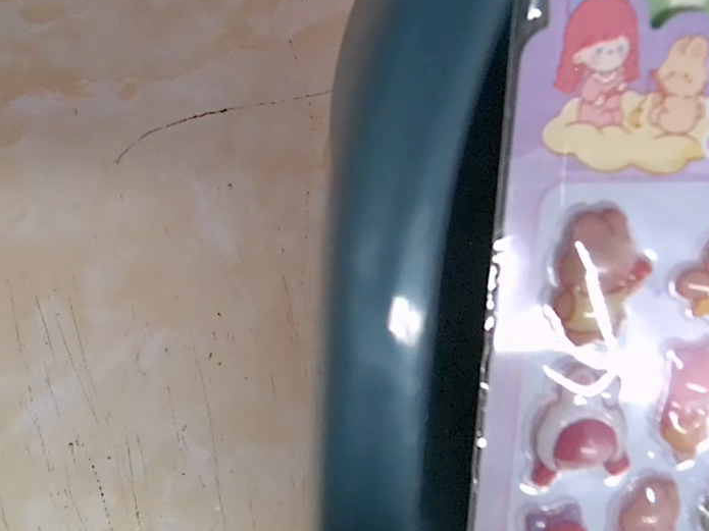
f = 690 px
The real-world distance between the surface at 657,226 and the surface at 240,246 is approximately 14.8 centimeters.
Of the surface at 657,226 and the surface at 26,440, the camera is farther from the surface at 26,440.
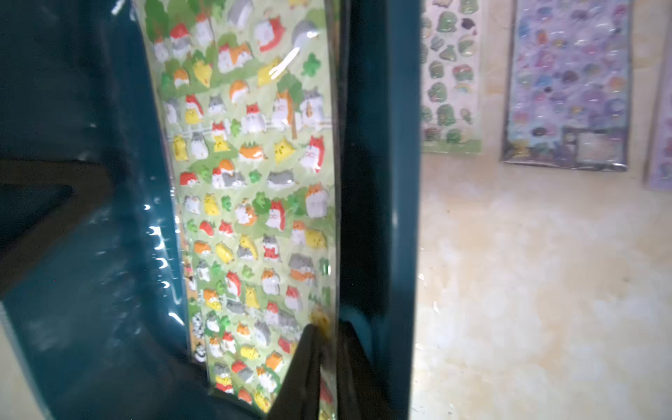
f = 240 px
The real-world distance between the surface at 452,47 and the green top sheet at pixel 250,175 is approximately 23.7 centimeters.
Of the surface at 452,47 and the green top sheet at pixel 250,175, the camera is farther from the surface at 452,47.
